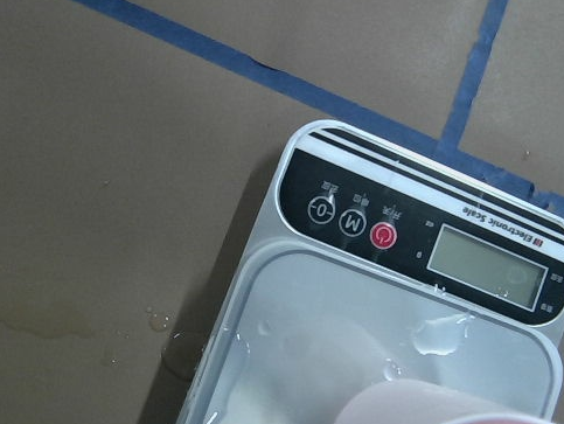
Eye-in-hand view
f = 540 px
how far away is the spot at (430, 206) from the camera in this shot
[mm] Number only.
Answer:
234
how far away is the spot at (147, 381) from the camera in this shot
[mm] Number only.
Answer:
233
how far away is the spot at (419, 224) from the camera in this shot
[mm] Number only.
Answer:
233
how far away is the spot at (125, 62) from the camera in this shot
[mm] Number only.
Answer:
239
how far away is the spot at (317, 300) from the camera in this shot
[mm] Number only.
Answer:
224
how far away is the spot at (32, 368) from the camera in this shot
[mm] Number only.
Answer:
228
